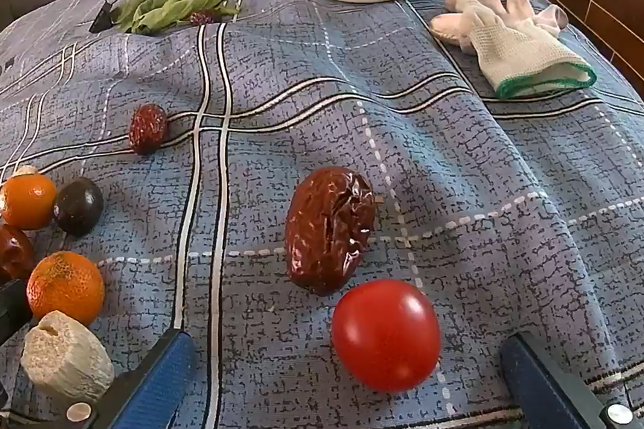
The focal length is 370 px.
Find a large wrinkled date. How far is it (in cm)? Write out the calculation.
Location: (331, 228)
Endpoints: (305, 288), (348, 168)
Size in pixels = √((348 - 305)² + (288 - 168)²) = 127 px
Real size ≈ 4.2 cm
Distance from the camera = focal length · real size / size in pixels = 370 · 4.2 / 127 = 12.2 cm
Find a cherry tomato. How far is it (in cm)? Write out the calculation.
Location: (385, 335)
Endpoints: (337, 356), (437, 316)
Size in pixels = √((437 - 337)² + (356 - 316)²) = 108 px
Real size ≈ 2.9 cm
Distance from the camera = focal length · real size / size in pixels = 370 · 2.9 / 108 = 9.9 cm
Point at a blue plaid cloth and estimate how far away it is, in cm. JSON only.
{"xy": [475, 184], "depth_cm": 13.3}
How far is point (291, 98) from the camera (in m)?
0.17
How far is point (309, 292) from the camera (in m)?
0.12
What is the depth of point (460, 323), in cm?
11.1
